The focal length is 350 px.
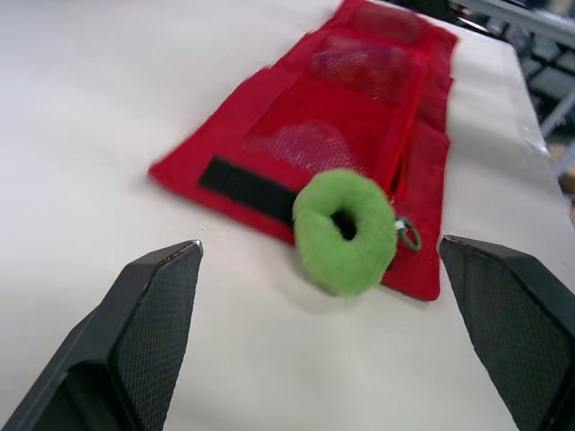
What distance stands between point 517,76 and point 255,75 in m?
0.400

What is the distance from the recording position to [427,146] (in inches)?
11.31

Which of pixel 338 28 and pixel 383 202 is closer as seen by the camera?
pixel 383 202

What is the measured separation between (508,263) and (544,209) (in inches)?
10.38

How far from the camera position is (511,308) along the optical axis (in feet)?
0.230

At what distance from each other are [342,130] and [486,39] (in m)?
0.476

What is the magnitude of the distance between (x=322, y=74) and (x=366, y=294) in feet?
0.739

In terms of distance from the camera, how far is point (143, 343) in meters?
0.064

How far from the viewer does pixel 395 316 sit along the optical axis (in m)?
0.176

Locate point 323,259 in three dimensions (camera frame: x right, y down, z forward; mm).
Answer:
(16, 21, 169)

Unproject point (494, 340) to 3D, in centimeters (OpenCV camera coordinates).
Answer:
(4.5, 2.7, 7.6)

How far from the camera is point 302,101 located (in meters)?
0.287

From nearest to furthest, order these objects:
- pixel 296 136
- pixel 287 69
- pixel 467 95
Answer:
pixel 296 136 → pixel 287 69 → pixel 467 95

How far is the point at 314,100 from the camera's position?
29.3 centimetres

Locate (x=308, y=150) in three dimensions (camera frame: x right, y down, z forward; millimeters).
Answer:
(13, -46, 241)

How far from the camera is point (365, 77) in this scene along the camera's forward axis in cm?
32.3

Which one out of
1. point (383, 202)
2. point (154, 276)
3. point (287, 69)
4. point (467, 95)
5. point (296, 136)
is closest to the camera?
point (154, 276)

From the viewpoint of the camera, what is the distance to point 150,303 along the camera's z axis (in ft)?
0.220

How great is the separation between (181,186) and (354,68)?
216 mm

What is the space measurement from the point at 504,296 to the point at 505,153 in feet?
1.028

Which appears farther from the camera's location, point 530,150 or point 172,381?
point 530,150

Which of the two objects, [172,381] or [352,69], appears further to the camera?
[352,69]

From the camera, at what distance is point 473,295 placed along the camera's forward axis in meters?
0.084
